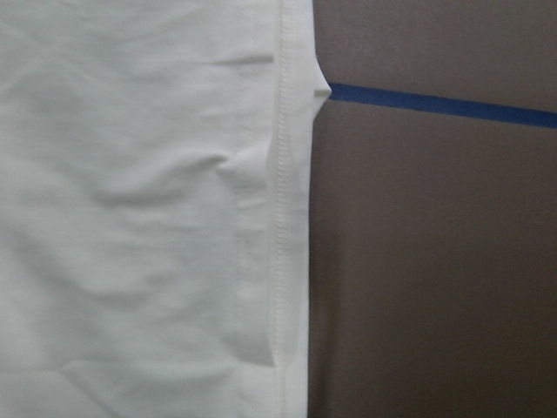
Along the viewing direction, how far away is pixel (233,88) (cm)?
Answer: 22.1 cm
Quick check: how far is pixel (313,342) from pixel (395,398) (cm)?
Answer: 5.7 cm
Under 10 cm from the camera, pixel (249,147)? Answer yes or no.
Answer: no
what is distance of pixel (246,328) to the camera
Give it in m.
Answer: 0.215 m
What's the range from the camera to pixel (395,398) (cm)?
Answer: 22.6 cm
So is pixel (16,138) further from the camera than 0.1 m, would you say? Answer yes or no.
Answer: yes
